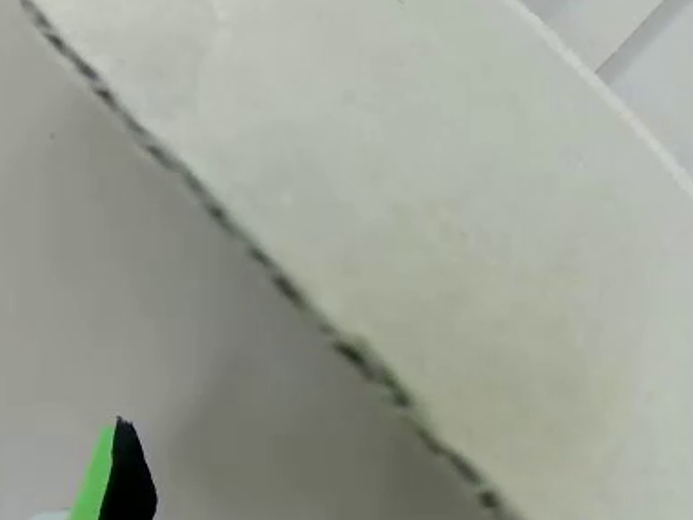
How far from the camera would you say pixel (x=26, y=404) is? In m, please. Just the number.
0.256
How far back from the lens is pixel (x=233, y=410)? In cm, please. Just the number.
25.1
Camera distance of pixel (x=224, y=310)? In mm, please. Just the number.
252
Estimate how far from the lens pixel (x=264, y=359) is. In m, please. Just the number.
0.251
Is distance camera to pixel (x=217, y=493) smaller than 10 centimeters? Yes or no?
No.
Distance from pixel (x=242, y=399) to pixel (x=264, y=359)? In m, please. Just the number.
0.018
